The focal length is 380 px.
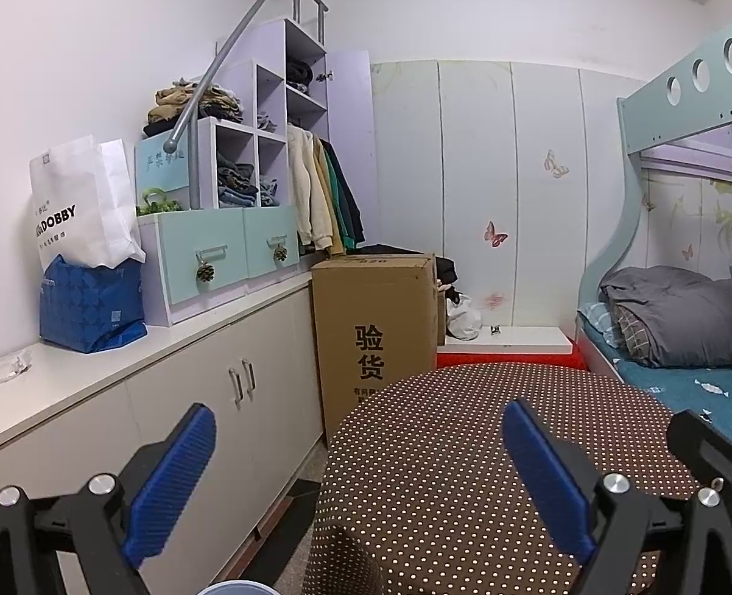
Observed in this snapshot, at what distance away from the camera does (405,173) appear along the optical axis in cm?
191.4

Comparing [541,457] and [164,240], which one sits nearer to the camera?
[541,457]

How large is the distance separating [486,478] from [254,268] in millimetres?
1041

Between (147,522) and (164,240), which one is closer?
(147,522)

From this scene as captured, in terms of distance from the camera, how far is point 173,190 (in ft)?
3.427

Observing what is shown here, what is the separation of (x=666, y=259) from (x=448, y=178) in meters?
1.343

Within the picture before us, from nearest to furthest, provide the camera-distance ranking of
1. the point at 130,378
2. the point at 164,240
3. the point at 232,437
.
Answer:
the point at 130,378 → the point at 164,240 → the point at 232,437

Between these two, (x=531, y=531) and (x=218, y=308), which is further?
(x=218, y=308)

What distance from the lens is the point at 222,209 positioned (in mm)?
1056

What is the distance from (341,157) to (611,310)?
5.196 feet

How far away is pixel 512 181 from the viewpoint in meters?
1.787

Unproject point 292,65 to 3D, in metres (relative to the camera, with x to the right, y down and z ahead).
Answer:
(-0.361, -1.168, 1.602)

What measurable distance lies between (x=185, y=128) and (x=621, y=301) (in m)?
1.816

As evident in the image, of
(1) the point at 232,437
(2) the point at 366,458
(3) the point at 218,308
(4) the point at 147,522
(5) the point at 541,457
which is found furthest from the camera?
(3) the point at 218,308

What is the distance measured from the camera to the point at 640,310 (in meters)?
1.245

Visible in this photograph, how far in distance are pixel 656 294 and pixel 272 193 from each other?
1721 millimetres

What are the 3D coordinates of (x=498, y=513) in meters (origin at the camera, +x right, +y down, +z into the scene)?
(0.146, 0.234, 0.342)

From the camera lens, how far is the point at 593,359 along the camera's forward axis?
1540 mm

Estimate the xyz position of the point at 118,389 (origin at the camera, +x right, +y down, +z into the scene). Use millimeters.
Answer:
(-471, 175, 588)

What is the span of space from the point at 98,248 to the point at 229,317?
1.322ft

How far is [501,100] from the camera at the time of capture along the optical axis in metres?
1.695

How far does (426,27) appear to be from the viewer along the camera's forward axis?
1691mm

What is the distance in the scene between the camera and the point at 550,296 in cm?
186.1
